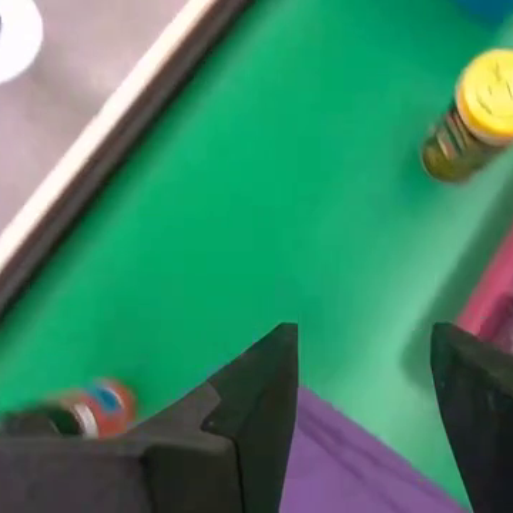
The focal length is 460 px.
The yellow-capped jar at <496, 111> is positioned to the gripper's right.
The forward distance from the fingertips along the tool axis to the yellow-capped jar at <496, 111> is 17.2 cm.
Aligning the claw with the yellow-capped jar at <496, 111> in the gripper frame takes 8.5 cm to the right and 4.6 cm up.
